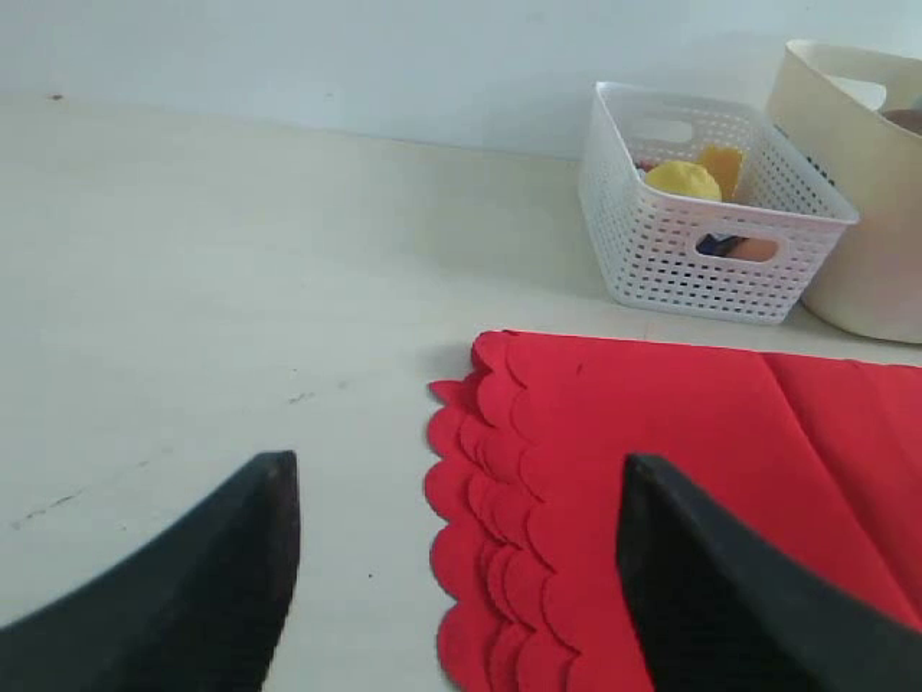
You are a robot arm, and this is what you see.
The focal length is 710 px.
Can you tell me the distance from the gripper's fingers to the red cloth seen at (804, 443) (centimetres)? Just the number.
33.6

